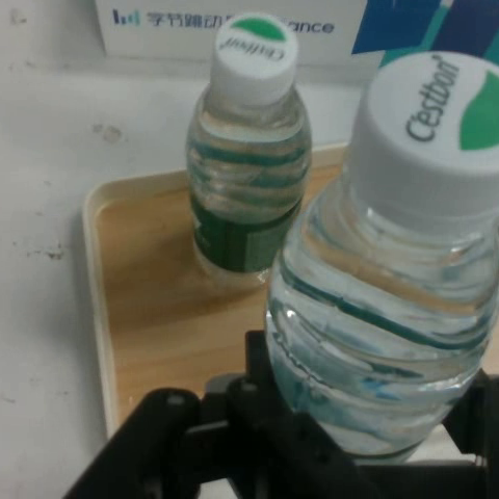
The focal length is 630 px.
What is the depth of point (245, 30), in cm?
22.4
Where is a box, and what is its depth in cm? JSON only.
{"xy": [341, 31], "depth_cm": 41.6}
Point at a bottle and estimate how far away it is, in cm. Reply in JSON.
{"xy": [248, 145], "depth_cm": 24.7}
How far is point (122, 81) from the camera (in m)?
0.433
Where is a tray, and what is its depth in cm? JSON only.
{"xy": [167, 330], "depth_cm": 35.9}
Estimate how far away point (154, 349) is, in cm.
35.4
